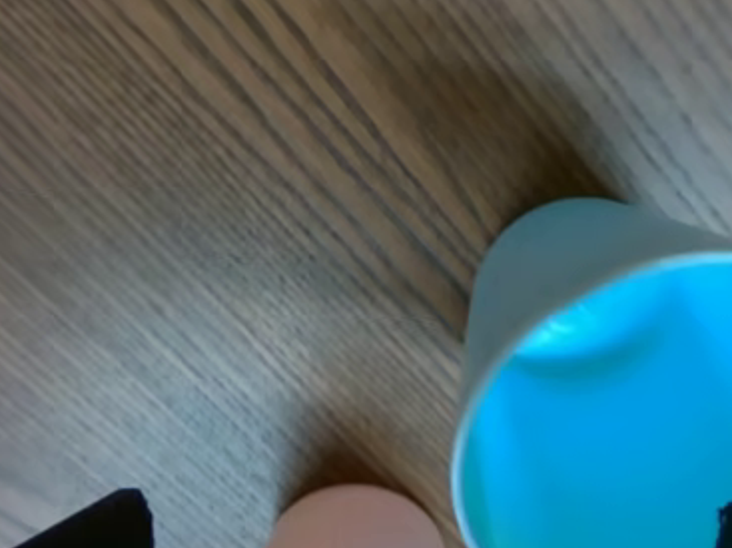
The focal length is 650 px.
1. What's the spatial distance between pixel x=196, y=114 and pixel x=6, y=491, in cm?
13.6cm
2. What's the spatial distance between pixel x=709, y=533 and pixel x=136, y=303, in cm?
15.6cm
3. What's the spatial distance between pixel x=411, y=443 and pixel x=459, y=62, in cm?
11.2cm
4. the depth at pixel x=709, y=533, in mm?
Roughly 123mm.
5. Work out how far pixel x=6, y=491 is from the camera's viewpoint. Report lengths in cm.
Maybe 21.4cm.
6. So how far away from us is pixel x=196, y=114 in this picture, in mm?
Its depth is about 172mm.
